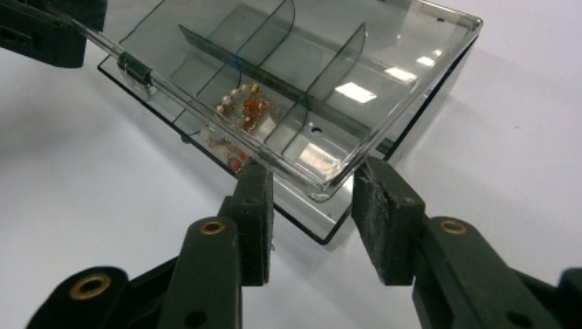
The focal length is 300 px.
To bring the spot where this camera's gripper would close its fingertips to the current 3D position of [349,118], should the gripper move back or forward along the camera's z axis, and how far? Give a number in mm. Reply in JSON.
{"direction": "forward", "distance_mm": 54}

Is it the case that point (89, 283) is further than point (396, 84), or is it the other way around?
point (396, 84)

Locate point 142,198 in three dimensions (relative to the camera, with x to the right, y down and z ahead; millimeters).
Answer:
(-98, 23, 197)

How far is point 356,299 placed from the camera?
0.15 meters

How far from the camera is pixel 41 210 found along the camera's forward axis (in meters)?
0.21

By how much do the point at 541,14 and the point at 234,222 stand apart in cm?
23.0

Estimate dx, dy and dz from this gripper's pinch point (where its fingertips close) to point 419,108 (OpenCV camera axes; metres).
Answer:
(0.047, -0.031, 0.017)

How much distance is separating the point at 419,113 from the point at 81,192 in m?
0.22

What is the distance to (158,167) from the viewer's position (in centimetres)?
20.3

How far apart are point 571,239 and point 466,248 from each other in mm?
119

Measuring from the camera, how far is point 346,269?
0.15m

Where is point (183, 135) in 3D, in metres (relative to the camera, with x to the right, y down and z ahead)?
(-0.055, -0.015, 0.152)

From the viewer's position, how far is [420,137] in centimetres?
17.1

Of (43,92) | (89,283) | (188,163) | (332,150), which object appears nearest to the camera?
(89,283)

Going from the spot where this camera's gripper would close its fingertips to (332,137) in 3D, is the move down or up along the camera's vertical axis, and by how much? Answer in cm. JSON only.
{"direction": "up", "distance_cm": 2.3}

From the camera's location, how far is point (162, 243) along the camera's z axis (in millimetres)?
181

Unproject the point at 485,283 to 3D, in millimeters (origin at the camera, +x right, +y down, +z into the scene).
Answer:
(34, 21, 52)

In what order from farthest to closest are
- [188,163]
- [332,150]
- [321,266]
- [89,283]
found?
1. [188,163]
2. [332,150]
3. [321,266]
4. [89,283]

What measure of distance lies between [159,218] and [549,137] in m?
0.23

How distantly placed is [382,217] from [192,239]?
0.05 metres

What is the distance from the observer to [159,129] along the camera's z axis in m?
0.22

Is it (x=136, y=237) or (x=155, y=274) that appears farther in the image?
(x=136, y=237)

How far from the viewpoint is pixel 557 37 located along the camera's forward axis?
0.575 feet

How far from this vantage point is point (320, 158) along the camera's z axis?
178mm

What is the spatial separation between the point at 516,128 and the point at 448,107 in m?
0.04

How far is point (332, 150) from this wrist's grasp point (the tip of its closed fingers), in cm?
6.9

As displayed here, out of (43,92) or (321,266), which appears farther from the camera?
(43,92)
